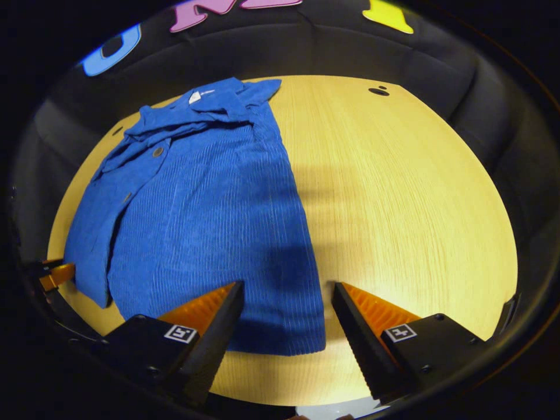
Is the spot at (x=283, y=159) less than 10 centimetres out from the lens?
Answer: nope
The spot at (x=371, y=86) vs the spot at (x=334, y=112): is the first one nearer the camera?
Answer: nope
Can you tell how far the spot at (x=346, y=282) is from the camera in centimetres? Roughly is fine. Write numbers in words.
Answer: fourteen centimetres
